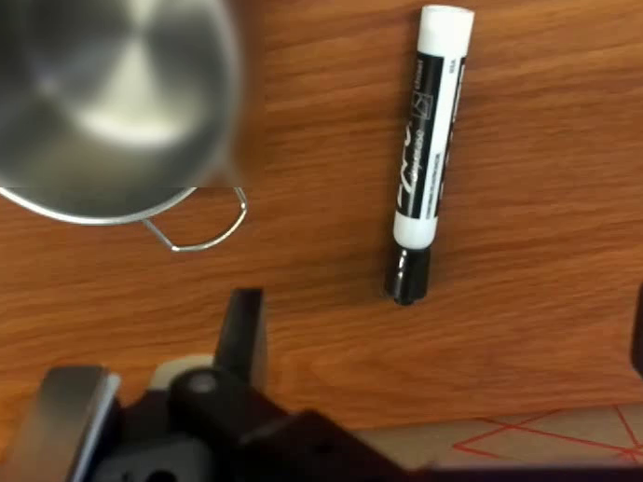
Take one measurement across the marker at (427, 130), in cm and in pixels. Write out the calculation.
Real size: about 12.4 cm
Opposite edges: (398, 303), (449, 6)
Size in the image = sqrt((449 - 398)^2 + (303 - 6)^2) = 301 px
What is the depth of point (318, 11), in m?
0.25
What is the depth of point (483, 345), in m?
0.32
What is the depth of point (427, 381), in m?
0.33
